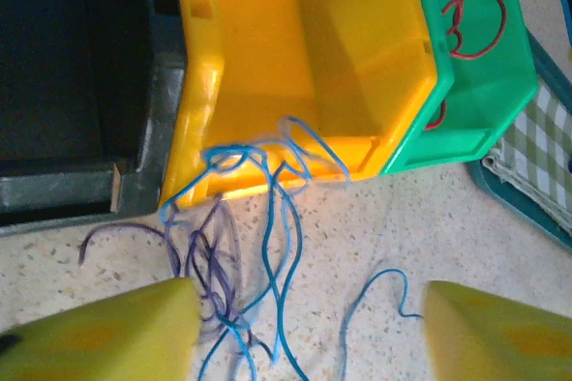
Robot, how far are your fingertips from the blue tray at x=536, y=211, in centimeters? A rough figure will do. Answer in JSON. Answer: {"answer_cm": 37}
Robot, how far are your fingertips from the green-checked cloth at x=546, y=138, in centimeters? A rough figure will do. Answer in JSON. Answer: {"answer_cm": 43}
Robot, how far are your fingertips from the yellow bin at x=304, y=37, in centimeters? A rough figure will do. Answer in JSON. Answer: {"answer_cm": 18}
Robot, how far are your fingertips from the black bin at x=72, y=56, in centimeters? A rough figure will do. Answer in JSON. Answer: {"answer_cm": 14}
